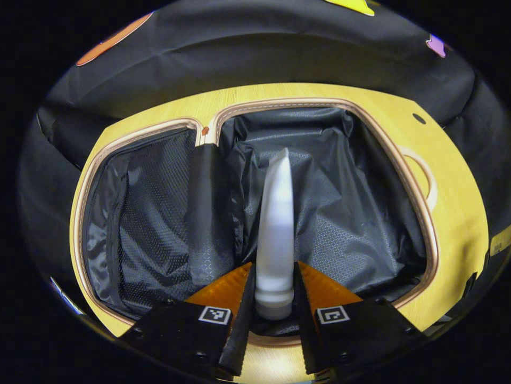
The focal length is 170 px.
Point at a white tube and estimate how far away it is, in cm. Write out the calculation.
Position in the image: (276, 224)
Endpoints: (258, 233), (294, 234)
Size in pixels = √((294 - 258)² + (234 - 233)²) = 36 px
True size ≈ 3.0 cm
Distance = focal length × true size / size in pixels = 170 × 3.0 / 36 = 14.2 cm
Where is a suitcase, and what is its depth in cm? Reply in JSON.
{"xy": [417, 214], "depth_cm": 14.0}
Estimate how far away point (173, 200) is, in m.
0.168
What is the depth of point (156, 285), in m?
0.123
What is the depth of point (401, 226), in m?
0.164
